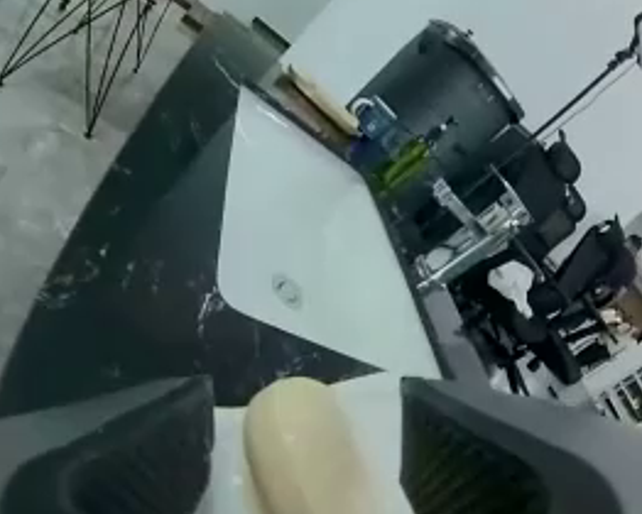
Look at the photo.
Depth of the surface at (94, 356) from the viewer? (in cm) ~14.9cm
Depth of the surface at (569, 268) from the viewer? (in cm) ~191.2cm
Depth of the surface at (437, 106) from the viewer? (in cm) ~149.4cm
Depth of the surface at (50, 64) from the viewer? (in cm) ~141.4cm
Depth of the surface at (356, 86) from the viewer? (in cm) ~124.2cm
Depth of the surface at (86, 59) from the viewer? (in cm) ~122.5cm
